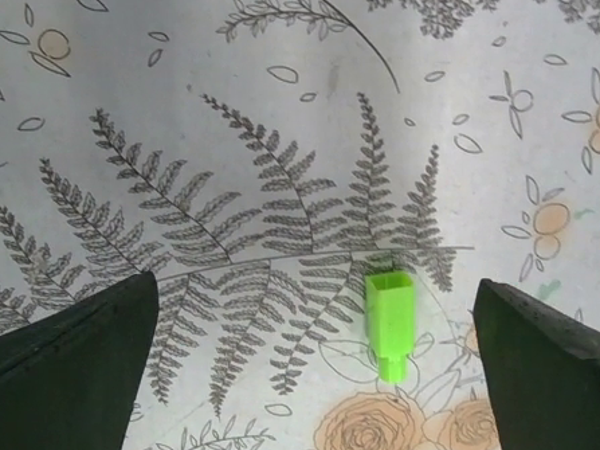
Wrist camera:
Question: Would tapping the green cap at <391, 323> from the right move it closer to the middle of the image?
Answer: yes

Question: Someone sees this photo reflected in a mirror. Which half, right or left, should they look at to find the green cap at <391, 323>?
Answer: left

